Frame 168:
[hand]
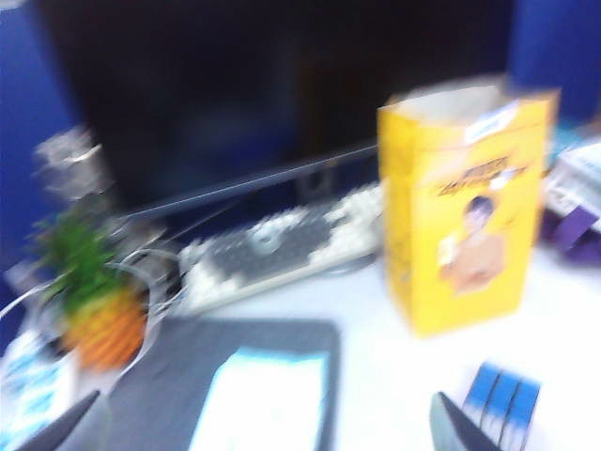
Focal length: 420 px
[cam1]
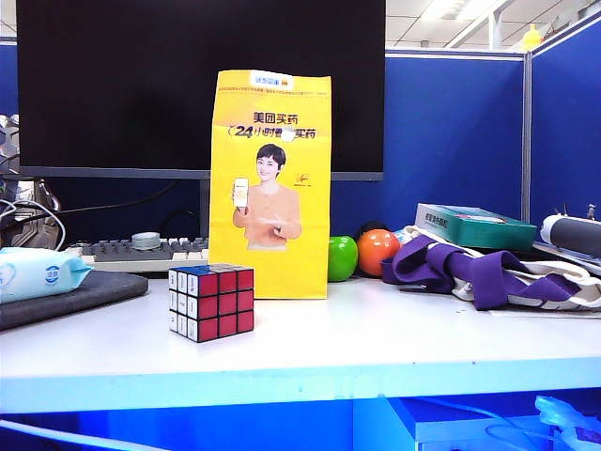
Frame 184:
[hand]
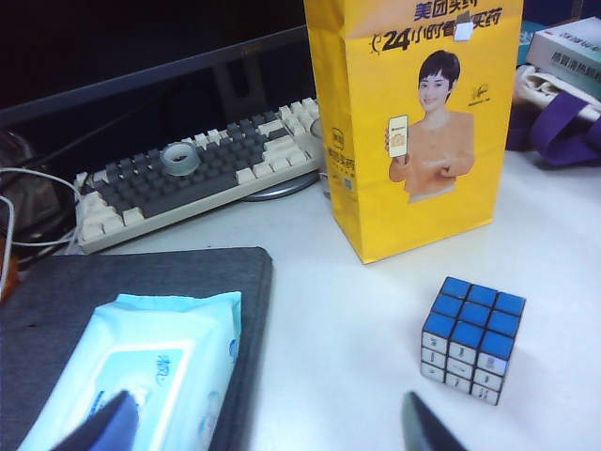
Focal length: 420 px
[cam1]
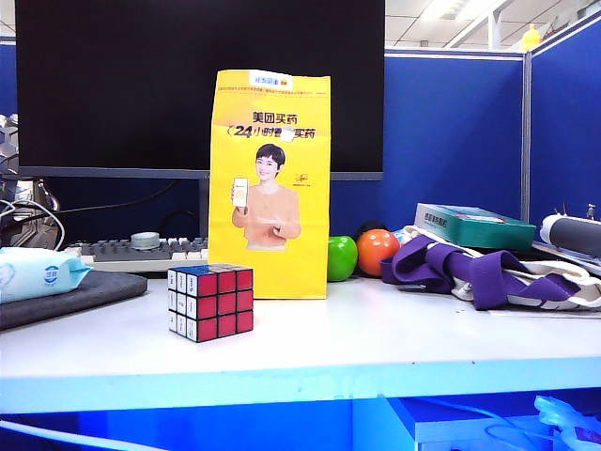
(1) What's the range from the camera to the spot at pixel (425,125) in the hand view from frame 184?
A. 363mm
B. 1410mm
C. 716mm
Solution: A.
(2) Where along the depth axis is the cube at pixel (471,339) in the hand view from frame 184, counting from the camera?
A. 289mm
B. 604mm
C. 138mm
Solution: A.
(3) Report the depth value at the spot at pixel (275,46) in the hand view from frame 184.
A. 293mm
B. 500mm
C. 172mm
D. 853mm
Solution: B.
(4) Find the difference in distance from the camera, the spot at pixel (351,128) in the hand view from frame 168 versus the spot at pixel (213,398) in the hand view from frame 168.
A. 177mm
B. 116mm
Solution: A.
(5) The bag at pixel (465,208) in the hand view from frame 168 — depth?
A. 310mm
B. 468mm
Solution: B.
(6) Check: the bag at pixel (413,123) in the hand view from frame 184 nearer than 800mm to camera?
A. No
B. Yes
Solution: B.
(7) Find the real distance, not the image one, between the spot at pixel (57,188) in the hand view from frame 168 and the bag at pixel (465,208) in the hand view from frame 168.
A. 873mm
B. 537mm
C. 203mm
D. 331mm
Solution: B.
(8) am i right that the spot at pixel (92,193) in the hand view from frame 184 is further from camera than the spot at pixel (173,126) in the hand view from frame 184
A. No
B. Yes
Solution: A.
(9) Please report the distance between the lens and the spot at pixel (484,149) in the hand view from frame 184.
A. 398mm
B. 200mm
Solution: A.
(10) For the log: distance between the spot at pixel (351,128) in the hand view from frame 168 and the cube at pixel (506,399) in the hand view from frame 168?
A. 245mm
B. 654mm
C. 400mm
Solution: C.
